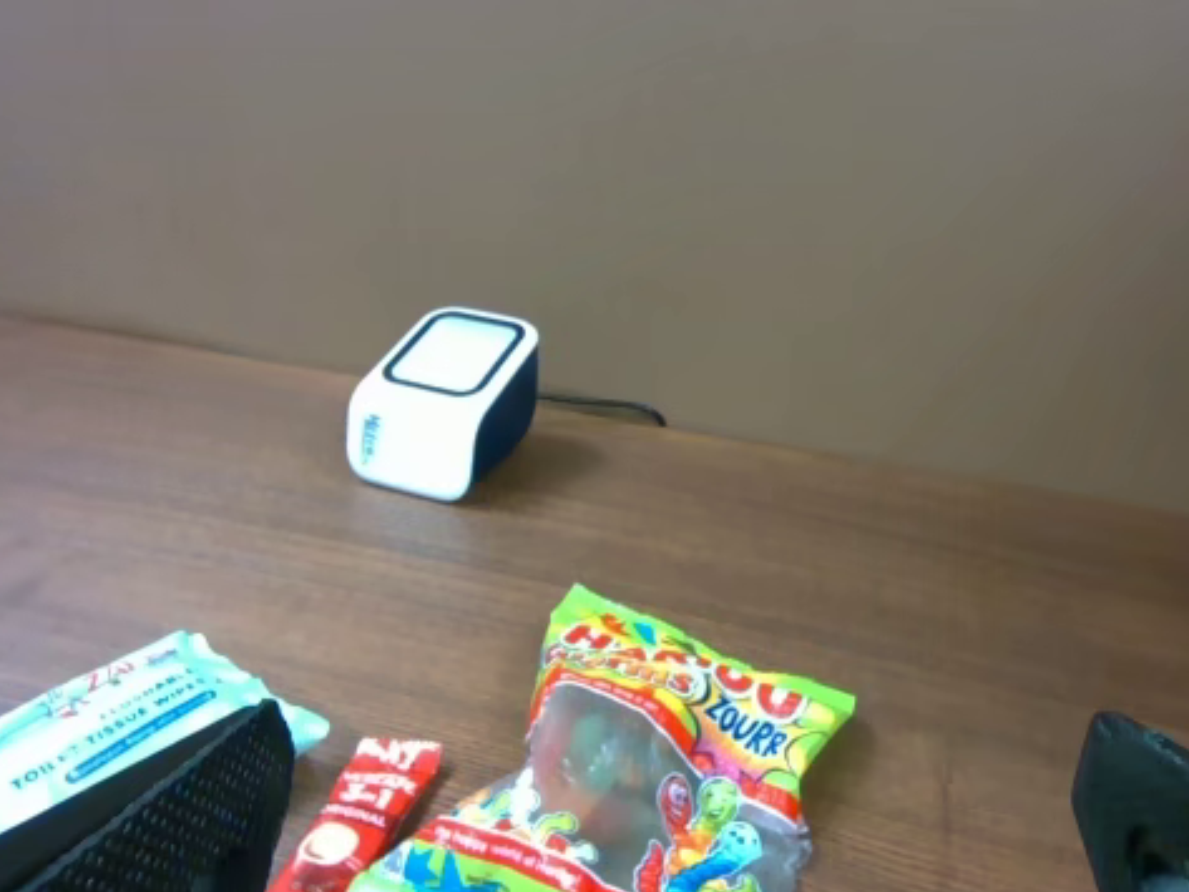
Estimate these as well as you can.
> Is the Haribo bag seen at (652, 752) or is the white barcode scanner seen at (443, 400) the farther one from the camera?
the white barcode scanner
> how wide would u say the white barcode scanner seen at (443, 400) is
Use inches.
about 4.3 in
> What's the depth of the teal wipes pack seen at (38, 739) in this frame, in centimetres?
about 26.1 cm
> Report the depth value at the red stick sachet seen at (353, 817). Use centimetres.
about 28.2 cm
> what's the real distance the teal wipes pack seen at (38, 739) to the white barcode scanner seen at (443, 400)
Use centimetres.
about 27.3 cm
